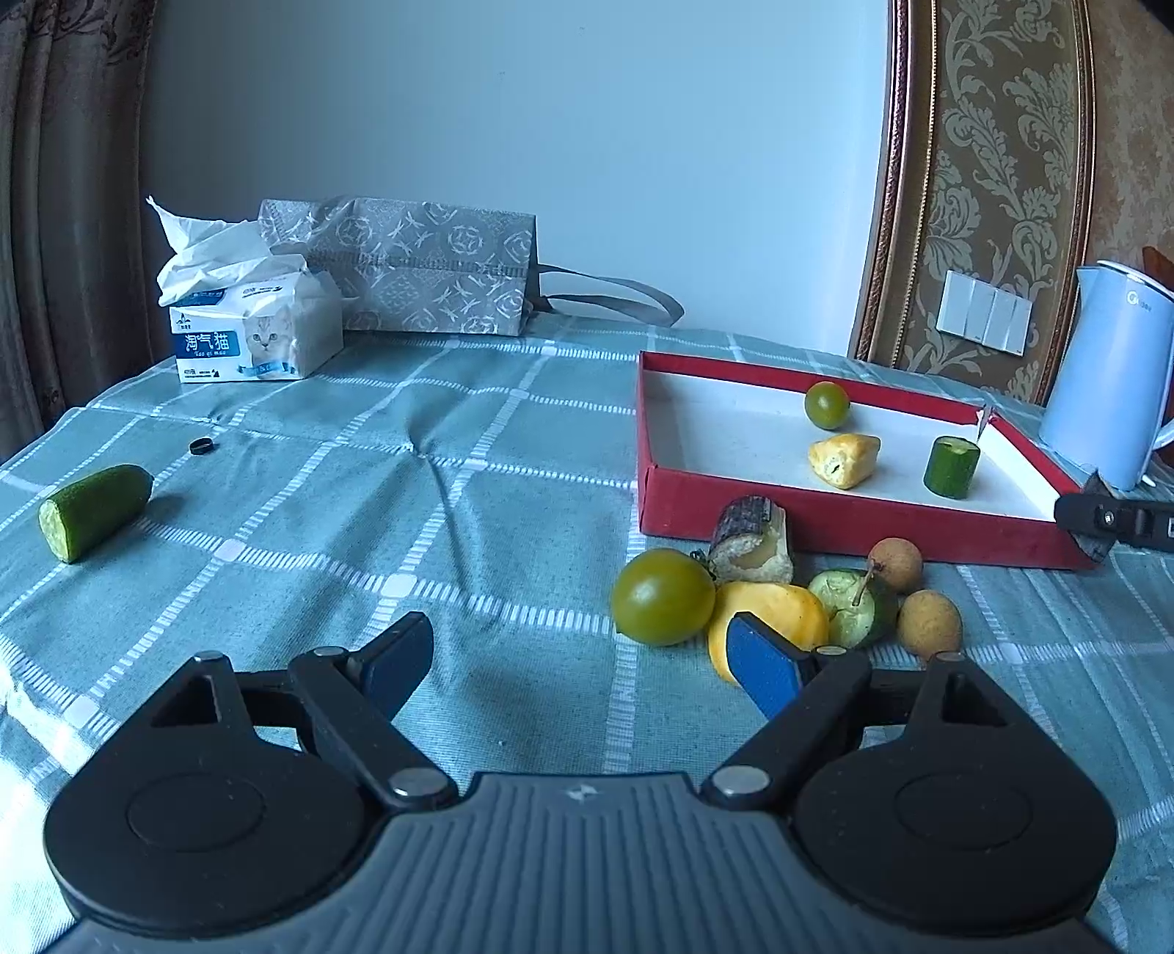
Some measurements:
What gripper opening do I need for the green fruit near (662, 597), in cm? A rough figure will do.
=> 3 cm
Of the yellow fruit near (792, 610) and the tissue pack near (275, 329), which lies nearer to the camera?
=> The yellow fruit
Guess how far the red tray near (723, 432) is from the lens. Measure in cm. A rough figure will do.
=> 35 cm
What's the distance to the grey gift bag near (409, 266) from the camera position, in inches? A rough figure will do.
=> 18 in
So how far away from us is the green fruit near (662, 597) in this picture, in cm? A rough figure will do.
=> 18 cm
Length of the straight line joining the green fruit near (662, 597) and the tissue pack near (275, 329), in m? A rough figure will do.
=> 0.35 m
